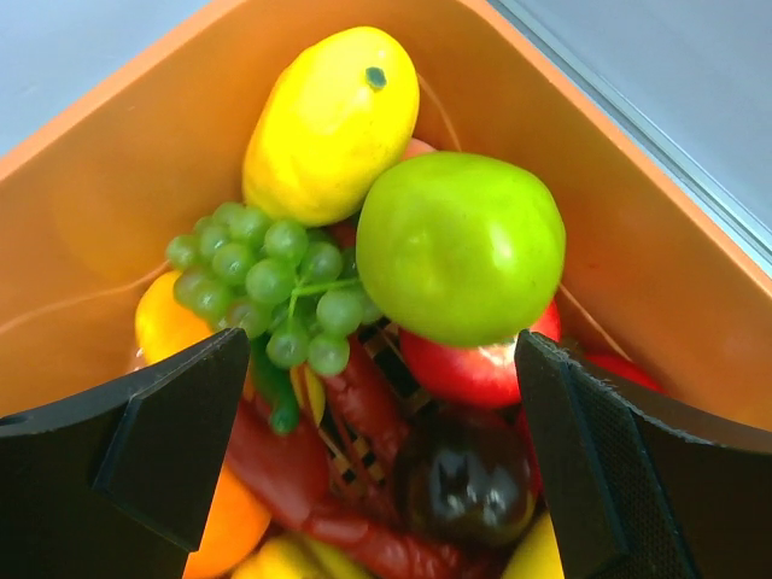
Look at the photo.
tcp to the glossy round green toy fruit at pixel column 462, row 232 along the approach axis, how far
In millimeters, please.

about 25 millimeters

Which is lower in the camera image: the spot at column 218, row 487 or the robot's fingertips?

the spot at column 218, row 487

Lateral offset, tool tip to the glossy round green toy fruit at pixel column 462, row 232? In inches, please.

right: 1.0 inches

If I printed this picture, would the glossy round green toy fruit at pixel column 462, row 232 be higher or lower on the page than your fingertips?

higher

